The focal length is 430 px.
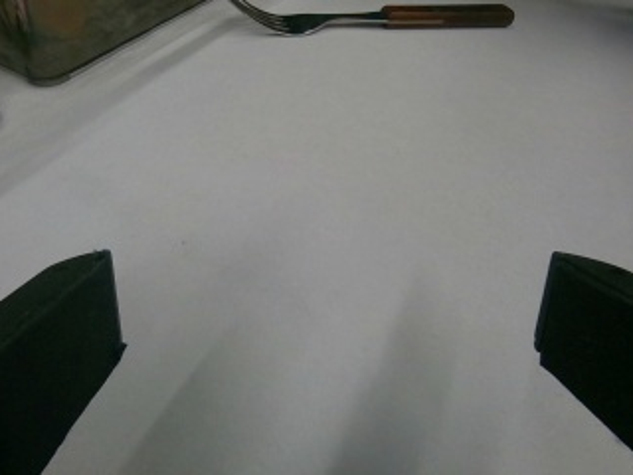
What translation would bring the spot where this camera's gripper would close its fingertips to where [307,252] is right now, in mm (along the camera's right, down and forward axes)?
(-6, -2, 39)

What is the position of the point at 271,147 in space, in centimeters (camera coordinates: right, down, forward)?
(-1.9, -3.9, 18.5)

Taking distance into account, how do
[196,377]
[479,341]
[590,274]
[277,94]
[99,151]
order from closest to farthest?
[590,274] → [196,377] → [479,341] → [99,151] → [277,94]

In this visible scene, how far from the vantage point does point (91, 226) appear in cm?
14.3

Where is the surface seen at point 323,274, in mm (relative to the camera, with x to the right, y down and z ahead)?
(2, 13, 148)

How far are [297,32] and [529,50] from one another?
0.156 m

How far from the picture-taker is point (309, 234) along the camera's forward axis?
15.8cm

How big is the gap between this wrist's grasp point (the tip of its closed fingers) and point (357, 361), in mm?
35

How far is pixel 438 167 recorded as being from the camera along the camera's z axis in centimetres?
19.6

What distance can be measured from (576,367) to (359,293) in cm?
7.5

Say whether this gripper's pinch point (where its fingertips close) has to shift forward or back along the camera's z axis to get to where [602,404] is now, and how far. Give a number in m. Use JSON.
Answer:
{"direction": "back", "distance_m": 0.041}

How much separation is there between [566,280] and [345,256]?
8.4 centimetres

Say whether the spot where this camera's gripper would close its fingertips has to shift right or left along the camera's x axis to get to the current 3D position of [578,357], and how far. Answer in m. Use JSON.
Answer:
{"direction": "right", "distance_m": 0.043}

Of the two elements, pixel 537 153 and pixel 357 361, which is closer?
pixel 357 361

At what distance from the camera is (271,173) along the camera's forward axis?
0.175 meters

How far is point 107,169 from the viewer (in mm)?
160

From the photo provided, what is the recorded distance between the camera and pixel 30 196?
0.146 metres

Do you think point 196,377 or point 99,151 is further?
point 99,151

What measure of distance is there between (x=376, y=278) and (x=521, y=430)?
2.42 inches

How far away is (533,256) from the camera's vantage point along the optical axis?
0.565 ft

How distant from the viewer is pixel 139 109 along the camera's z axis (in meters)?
0.185

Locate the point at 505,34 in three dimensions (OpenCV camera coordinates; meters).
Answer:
(0.128, -0.138, 0.299)

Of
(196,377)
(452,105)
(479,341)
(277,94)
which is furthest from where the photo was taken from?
(452,105)

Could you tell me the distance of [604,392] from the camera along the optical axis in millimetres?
73

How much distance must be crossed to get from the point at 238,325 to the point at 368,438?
49mm

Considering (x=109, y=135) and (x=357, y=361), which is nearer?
(x=357, y=361)

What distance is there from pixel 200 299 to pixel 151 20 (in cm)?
16.8
